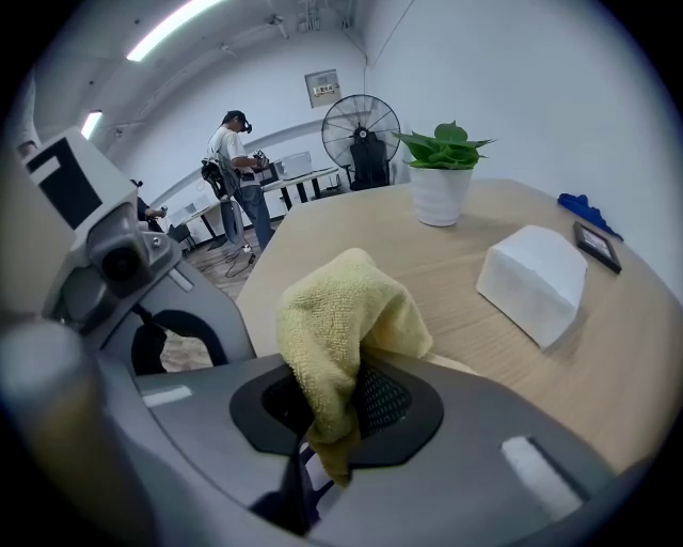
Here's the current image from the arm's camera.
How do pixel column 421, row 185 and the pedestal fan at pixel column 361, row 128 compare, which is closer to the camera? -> Pixel column 421, row 185 is nearer.
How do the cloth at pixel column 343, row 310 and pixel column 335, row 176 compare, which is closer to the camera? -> The cloth at pixel column 343, row 310 is nearer.
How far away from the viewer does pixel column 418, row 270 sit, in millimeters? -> I'd say 183 millimeters.
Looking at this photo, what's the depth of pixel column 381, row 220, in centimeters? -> About 31.1 centimeters.
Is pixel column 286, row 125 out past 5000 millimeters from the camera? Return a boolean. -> False
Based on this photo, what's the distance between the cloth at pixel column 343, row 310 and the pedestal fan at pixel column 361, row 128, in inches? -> Approximately 89.6 inches.
